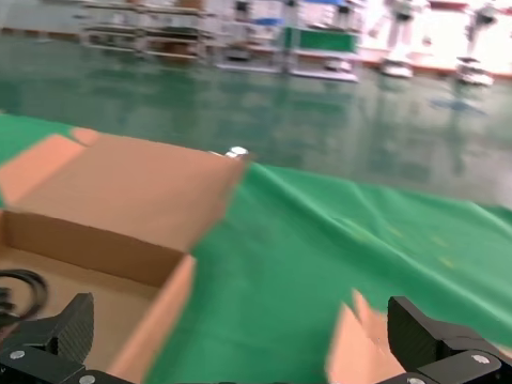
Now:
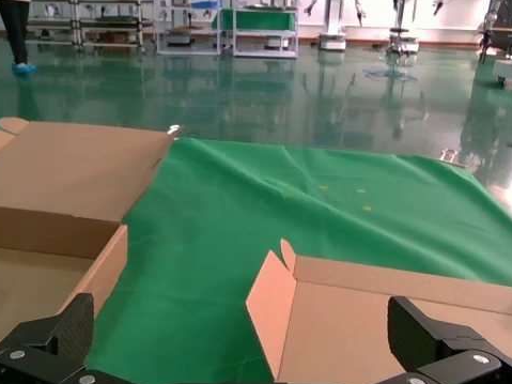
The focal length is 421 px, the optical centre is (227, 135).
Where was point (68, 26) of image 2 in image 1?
[133, 34]
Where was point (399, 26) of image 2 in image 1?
[469, 55]
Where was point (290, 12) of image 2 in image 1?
[352, 34]
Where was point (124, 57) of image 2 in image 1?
[183, 67]
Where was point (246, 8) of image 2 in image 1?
[308, 27]
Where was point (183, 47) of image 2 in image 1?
[241, 62]
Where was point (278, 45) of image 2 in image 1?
[338, 67]
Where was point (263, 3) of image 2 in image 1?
[325, 24]
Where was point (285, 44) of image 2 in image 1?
[346, 66]
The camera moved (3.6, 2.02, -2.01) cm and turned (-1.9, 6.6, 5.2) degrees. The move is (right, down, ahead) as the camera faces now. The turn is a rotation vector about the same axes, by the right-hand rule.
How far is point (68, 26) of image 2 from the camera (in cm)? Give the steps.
Match in image 1: (133, 34)
Lens distortion: small
With the camera's turn undone = (133, 34) rotated by (1.9, -6.6, -5.2) degrees = (70, 27)
Parallax in x = 70 - 68 = 2 px, too small to triangulate
Depth ≈ 578.5 cm
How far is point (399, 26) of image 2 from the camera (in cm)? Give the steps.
Match in image 1: (469, 55)
Lens distortion: small
With the camera's turn undone = (469, 55) rotated by (1.9, -6.6, -5.2) degrees = (402, 27)
Parallax in x = 402 - 399 = 3 px, too small to triangulate
Depth ≈ 542.7 cm
